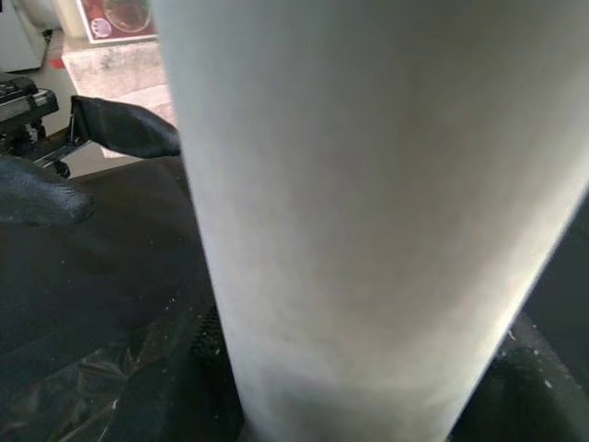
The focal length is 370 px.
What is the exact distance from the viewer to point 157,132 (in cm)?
20.5

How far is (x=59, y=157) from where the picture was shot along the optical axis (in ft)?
0.685

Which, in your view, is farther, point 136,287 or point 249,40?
point 136,287

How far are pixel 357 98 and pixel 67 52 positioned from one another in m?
0.723

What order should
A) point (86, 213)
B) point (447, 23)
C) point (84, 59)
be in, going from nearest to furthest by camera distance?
point (447, 23) < point (86, 213) < point (84, 59)

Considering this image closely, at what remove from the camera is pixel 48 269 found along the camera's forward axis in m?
0.255

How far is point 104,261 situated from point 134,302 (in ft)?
0.162

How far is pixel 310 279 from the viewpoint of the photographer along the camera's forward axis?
0.048 meters

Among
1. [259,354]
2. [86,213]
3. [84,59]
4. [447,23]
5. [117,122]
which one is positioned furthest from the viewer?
[84,59]

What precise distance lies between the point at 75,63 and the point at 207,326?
69.8cm

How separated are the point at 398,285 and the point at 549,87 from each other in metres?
0.026

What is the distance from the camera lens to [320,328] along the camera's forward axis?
51 mm

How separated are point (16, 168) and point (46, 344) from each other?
120mm

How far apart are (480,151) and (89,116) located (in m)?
0.226

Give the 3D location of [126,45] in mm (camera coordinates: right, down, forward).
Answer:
(-287, -295, 632)

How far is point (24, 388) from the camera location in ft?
0.623

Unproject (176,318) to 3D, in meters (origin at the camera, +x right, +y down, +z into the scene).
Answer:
(-0.020, 0.017, 0.064)

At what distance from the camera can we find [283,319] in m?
0.051

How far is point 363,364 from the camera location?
0.052m

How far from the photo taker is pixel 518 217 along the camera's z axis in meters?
0.042

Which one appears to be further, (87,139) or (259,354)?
(87,139)

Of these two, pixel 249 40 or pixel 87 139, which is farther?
pixel 87 139

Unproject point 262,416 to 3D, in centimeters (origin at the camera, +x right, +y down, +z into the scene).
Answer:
(-0.5, 3.2, 6.0)
